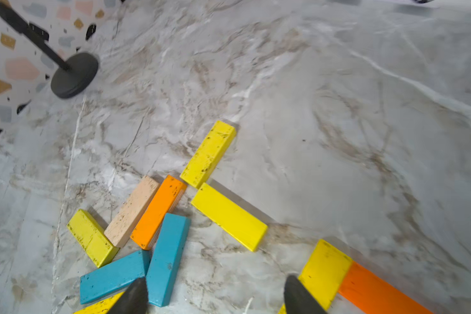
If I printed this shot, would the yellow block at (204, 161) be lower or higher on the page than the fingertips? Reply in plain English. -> In the shot, the yellow block at (204, 161) appears higher than the fingertips.
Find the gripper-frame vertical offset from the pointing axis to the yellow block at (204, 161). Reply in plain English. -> Go 2.9 cm down.
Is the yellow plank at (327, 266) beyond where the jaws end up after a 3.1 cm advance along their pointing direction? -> yes
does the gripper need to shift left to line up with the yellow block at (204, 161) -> yes
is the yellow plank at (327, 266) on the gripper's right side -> yes
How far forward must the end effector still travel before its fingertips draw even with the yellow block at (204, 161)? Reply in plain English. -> About 18.3 cm along the axis.
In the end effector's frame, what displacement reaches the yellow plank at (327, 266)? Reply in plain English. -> The gripper should go 9.8 cm right, 7.2 cm down and 7.2 cm forward.
